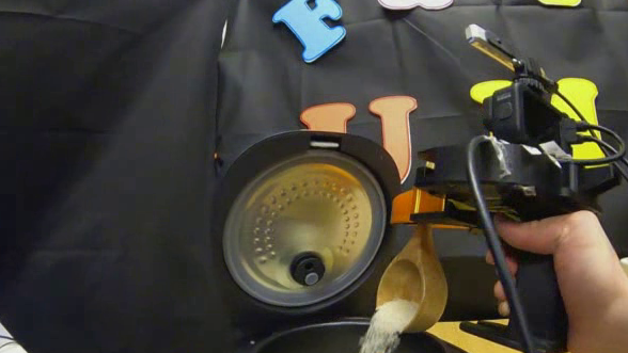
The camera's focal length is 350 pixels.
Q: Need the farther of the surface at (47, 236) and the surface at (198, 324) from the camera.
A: the surface at (198, 324)
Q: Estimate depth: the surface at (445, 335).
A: about 22.6in
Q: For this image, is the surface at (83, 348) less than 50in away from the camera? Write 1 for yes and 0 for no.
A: 1
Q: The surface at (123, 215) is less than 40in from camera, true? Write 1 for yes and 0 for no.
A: 1
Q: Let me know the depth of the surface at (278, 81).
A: about 37.0in
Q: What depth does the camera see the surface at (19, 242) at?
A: about 21.9in
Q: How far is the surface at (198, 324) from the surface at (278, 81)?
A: about 31.7in
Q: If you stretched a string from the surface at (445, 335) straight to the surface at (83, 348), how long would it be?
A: about 33.3in
